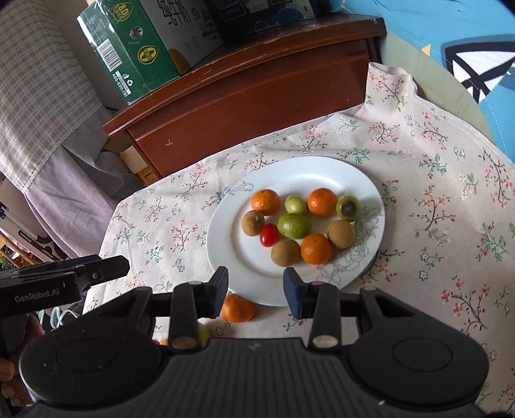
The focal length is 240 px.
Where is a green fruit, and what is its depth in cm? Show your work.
Position in the image: (294, 225)
Edges: (277, 226), (310, 227)
Apparent span = √((310 - 277)² + (227 - 226)²) = 33 px
Real span ≈ 3.5 cm
Distance = focal length × real span / apparent span = 240 × 3.5 / 33 = 25.5 cm
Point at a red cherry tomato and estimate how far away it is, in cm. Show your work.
Position in the image: (269, 234)
Edges: (269, 223), (269, 246)
Apparent span = 246 - 223 = 23 px
Real span ≈ 2.5 cm
Distance = focal length × real span / apparent span = 240 × 2.5 / 23 = 26.1 cm
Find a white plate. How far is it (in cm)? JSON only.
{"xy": [254, 277], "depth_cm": 23.3}
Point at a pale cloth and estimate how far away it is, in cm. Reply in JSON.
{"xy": [446, 187], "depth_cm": 21.5}
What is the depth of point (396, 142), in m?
0.29
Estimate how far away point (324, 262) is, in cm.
21.2
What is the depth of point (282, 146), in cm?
37.3
